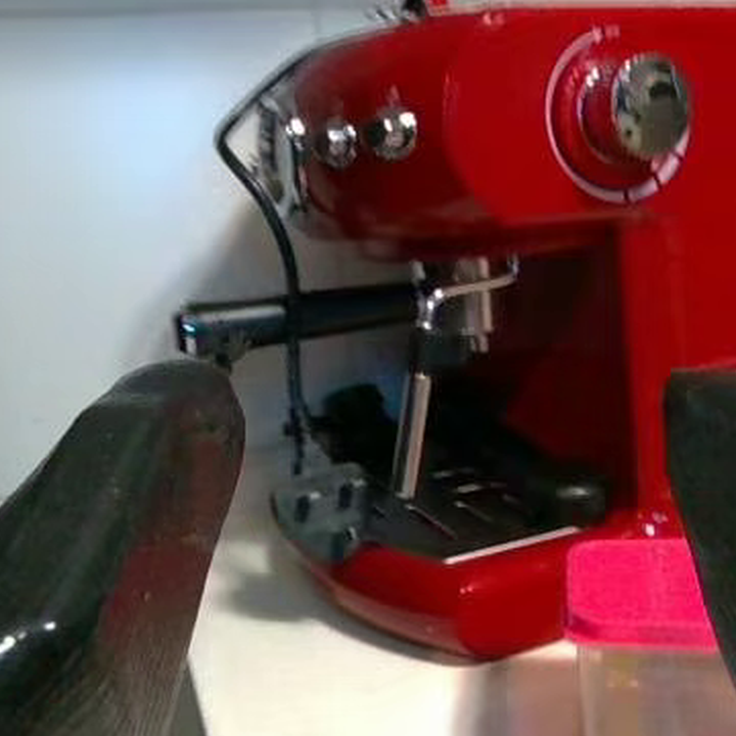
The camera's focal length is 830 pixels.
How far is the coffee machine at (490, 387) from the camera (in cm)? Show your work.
Physical span ~ 28.0 cm
Endpoints: (478, 657), (507, 7)
Span in pixels = sqrt((507 - 478)**2 + (657 - 7)**2) = 651 px
Distance from the camera = focal length * physical span / span in pixels = 830 * 28.0 / 651 = 35.7 cm
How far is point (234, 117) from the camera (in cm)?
44.2
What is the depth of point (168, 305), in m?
0.545
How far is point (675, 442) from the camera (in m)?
0.098
